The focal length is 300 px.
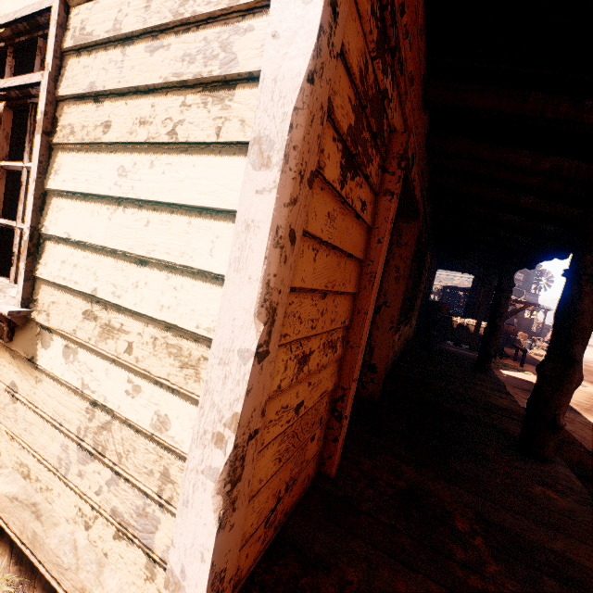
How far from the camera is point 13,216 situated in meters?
7.90

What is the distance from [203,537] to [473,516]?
1.87 meters

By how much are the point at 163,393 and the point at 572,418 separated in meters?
10.6

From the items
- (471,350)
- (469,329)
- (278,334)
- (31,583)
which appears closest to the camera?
(278,334)

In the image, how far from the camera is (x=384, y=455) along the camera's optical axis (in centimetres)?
246

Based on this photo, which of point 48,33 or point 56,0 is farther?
point 48,33

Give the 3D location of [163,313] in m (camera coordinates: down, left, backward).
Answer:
(0.06, 0.49, -1.08)

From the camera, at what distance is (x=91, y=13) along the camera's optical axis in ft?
4.29

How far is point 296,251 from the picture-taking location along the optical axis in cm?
100

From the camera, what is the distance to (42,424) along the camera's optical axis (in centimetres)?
146

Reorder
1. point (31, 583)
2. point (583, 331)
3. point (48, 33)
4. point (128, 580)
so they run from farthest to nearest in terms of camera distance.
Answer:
point (583, 331)
point (31, 583)
point (48, 33)
point (128, 580)

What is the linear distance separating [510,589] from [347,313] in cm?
160

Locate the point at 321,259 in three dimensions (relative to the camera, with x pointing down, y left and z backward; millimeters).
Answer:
(-161, -112, -1306)

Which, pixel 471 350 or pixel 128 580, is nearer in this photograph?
pixel 128 580

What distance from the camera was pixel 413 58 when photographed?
1.93 meters

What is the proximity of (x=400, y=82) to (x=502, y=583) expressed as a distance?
278 centimetres

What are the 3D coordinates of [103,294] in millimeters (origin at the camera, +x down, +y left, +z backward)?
(-10, 806, -1236)

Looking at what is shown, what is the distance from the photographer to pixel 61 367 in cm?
137

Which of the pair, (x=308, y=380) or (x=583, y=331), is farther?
(x=583, y=331)

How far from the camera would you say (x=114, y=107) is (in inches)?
48.7

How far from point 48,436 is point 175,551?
896mm

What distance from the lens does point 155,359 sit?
1.11m

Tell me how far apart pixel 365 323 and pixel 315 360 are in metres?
0.57
